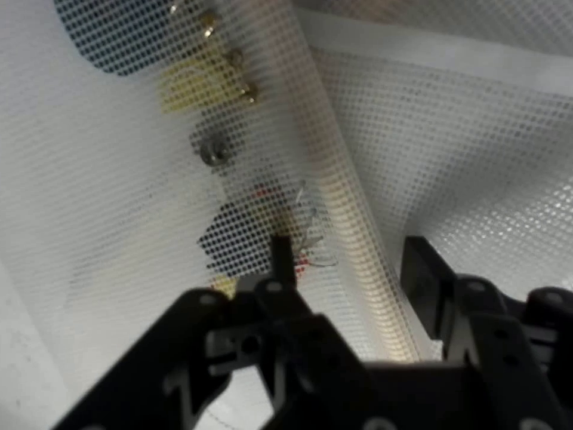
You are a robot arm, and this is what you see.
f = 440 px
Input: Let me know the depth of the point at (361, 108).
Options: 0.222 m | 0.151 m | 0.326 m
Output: 0.151 m
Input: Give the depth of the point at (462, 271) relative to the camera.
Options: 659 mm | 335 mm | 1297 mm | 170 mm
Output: 170 mm
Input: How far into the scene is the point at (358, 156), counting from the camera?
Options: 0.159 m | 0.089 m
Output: 0.159 m
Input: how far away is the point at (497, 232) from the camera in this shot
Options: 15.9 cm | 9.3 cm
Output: 15.9 cm
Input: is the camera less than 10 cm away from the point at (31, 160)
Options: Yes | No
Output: No
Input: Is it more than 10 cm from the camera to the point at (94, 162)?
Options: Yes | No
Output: Yes
